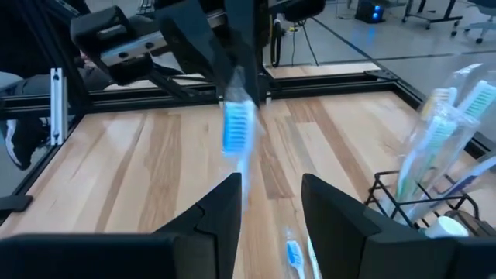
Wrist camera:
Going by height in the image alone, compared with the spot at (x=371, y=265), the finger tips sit higher.
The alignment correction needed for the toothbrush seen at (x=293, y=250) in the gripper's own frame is 4.1 cm to the right and 16.5 cm down.
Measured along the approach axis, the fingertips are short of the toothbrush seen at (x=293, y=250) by 13.0 cm.
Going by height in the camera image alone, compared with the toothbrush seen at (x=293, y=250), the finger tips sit higher.
